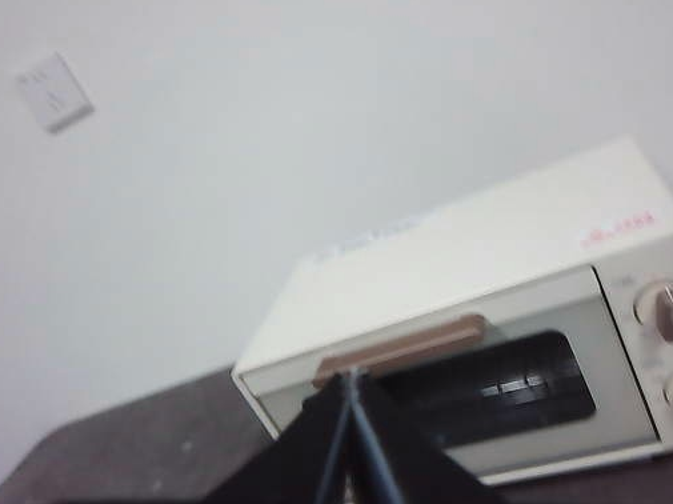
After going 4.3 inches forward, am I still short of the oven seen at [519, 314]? yes
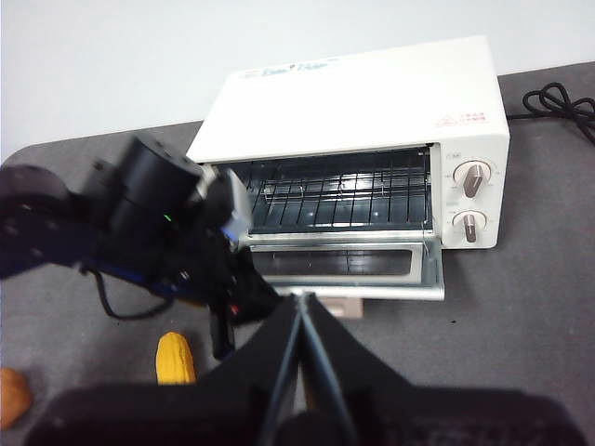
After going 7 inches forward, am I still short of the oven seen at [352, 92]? yes
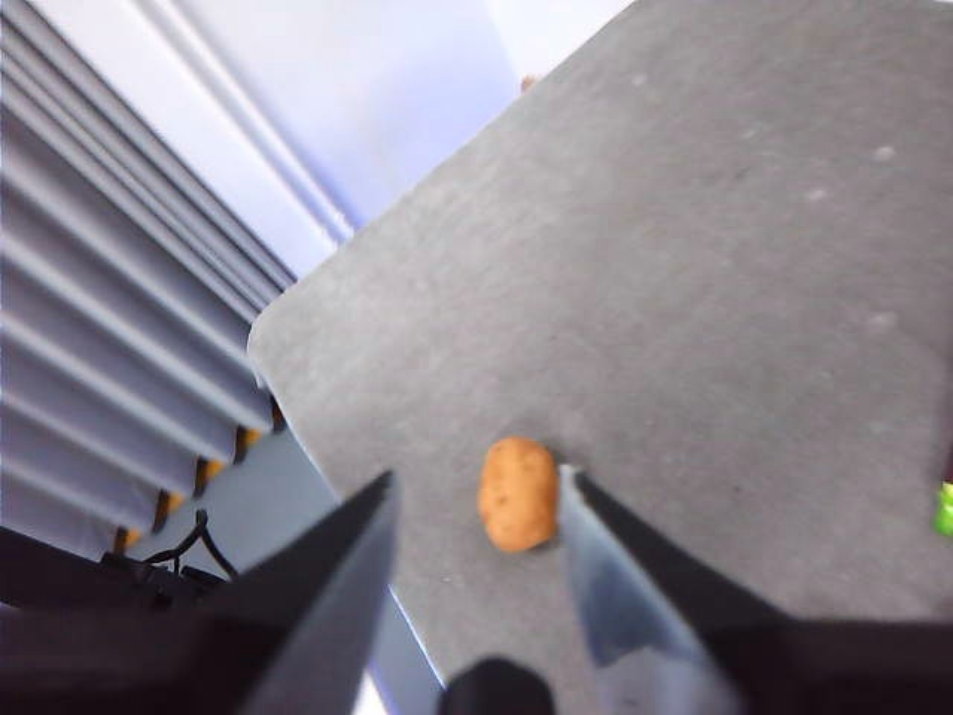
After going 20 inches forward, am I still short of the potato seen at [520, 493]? no
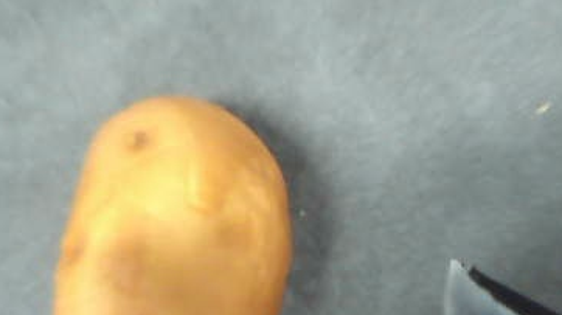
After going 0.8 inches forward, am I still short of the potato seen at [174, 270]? yes
